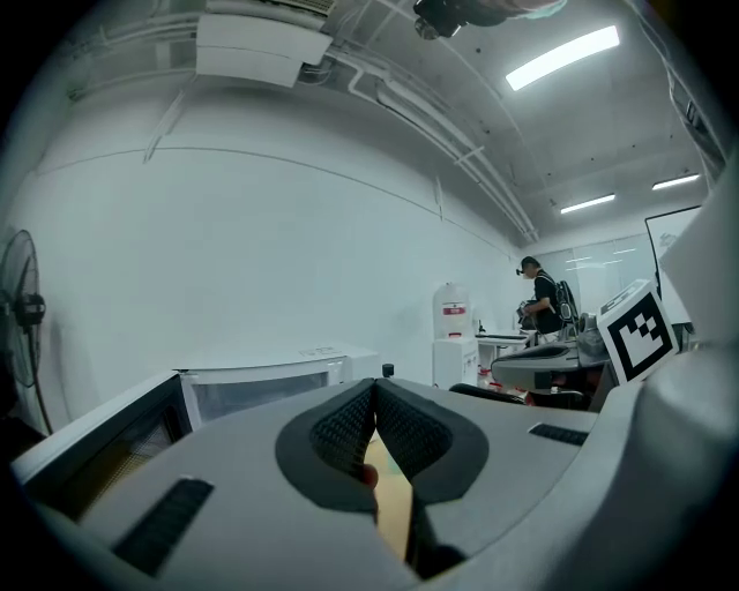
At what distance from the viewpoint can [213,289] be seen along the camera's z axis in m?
0.710

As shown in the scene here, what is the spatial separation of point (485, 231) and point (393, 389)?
3.380 metres

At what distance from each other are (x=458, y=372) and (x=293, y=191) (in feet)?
5.824

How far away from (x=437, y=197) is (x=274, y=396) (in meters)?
2.315

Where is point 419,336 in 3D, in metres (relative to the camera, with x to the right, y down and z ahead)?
(0.413, 0.358, 1.429)

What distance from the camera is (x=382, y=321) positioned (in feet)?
4.077

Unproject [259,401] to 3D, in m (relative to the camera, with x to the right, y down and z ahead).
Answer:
(-0.368, 0.352, 0.463)

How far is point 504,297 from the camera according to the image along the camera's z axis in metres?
2.743

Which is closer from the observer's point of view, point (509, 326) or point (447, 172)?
point (447, 172)

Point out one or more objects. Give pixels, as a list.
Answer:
- person (544, 300)

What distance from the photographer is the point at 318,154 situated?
109.1 centimetres

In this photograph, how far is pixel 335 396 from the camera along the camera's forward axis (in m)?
0.083

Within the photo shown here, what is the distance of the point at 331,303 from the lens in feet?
3.470

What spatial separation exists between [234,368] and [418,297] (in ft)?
4.543

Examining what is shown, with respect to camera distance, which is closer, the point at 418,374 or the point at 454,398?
the point at 454,398

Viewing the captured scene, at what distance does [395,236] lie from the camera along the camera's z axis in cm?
140.1

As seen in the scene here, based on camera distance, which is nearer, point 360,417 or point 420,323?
point 360,417

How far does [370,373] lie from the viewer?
0.383m
